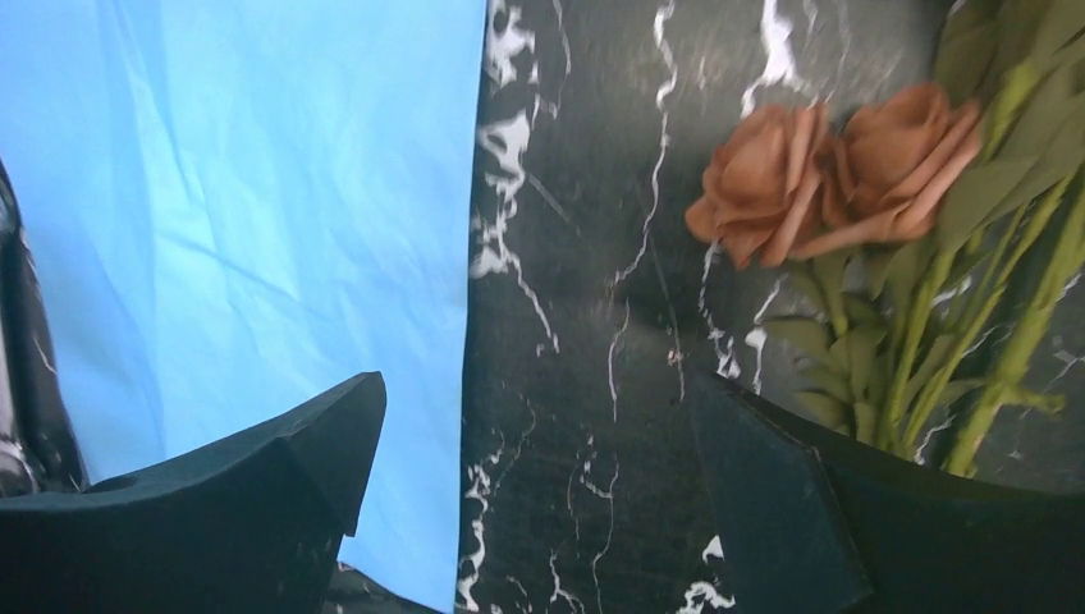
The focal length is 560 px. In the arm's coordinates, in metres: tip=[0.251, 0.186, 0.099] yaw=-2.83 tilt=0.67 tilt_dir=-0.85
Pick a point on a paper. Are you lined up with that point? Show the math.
Paper: at (238, 134)
Spot straight below the gripper: (583, 303)
Error right in the image ≈ -0.158 m
Error up in the image ≈ 0.069 m
Image right, in the arm's axes = (cos(yaw), sin(yaw)) = (cos(-2.83), sin(-2.83)) = (-0.952, -0.307)
Image up, in the arm's axes = (-sin(yaw), cos(yaw)) = (0.307, -0.952)
Move = error right × image right + error up × image up = -0.158 × (-0.952, -0.307) + 0.069 × (0.307, -0.952) = (0.172, -0.017) m
Goal = tip + move = (0.251, 0.186) + (0.172, -0.017) = (0.423, 0.169) m
Distance to move = √(0.172² + (-0.017)²) = 0.173 m
Lined up (within 0.02 m)? 0.173 ≥ 0.02, so no
